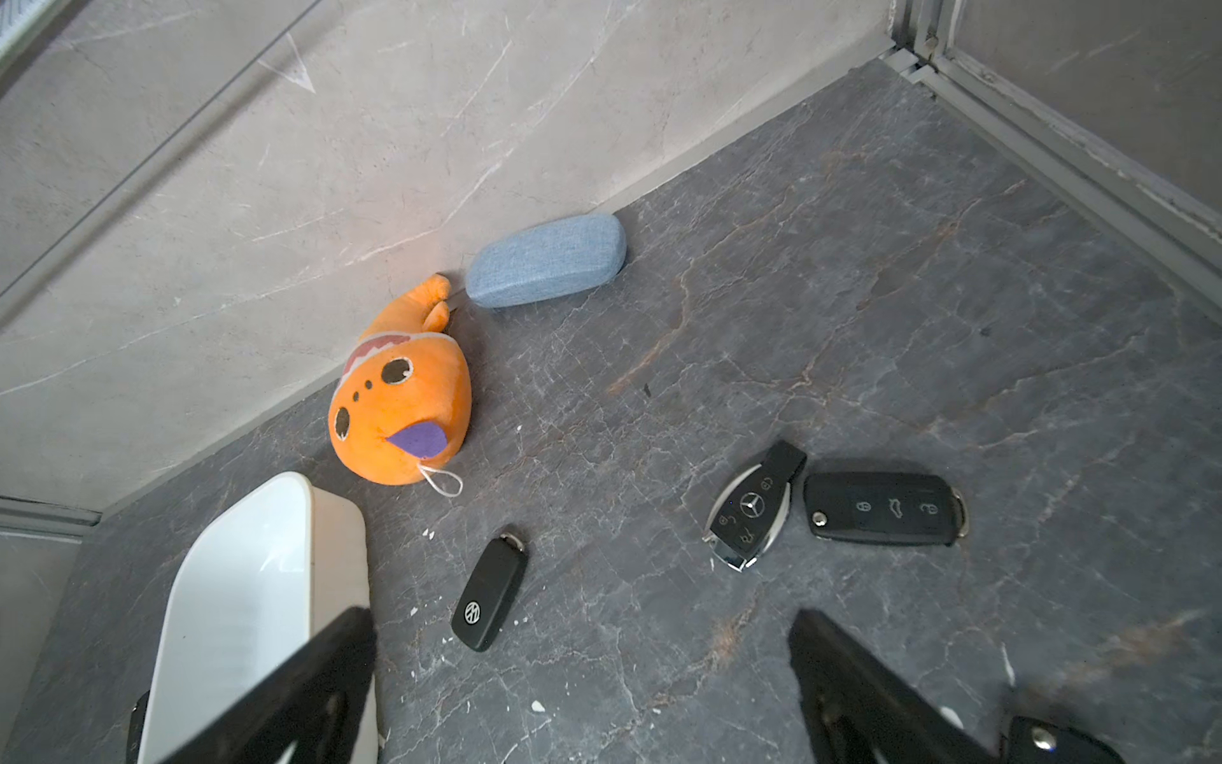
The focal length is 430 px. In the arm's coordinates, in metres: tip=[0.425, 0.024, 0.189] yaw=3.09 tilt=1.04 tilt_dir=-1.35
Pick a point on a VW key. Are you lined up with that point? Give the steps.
VW key: pixel (489, 591)
Where the gripper would land if it went straight down: (723, 636)
Gap right in the image ~ -0.145 m
Gap up in the image ~ 0.025 m
Image right, in the arm's axes = (cos(yaw), sin(yaw)) = (cos(3.09), sin(3.09)) = (-0.999, 0.052)
Image up, in the arm's axes = (-sin(yaw), cos(yaw)) = (-0.052, -0.999)
Move = gap right * image right + gap up * image up = -0.145 * (-0.999, 0.052) + 0.025 * (-0.052, -0.999) = (0.144, -0.033) m
New position = tip + move = (0.425, 0.024) + (0.144, -0.033) = (0.569, -0.009) m
Length of the move = sqrt(0.144**2 + (-0.033)**2) = 0.148 m
Lined up (within 0.02 m)? 0.148 >= 0.02, so no
